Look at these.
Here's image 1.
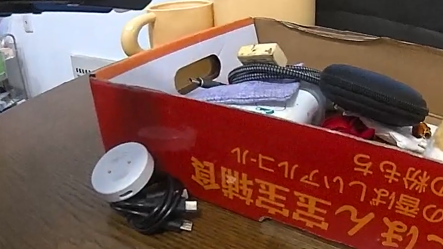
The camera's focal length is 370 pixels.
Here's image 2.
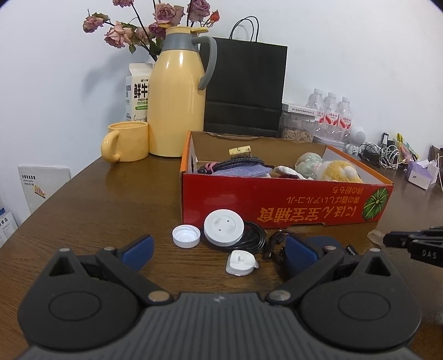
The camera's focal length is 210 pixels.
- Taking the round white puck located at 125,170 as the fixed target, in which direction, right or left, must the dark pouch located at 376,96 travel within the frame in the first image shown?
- Left
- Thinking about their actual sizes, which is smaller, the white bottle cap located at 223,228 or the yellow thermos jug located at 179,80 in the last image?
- The white bottle cap
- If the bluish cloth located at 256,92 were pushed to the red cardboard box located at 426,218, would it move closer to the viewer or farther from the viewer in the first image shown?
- Closer
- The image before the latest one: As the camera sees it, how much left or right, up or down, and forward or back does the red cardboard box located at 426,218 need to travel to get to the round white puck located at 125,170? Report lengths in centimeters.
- 15.3 centimetres to the left / 2.3 centimetres up / 6.2 centimetres forward
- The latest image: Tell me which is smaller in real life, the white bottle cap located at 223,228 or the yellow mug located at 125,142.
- The white bottle cap
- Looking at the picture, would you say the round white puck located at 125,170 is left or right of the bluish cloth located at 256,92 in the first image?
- Left
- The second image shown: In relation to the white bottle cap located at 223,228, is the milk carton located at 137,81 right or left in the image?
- Left
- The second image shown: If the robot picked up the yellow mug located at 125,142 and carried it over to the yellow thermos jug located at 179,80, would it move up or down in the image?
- Up
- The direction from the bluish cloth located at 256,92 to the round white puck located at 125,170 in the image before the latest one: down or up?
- Down
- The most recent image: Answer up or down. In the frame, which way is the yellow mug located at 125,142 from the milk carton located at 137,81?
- Down
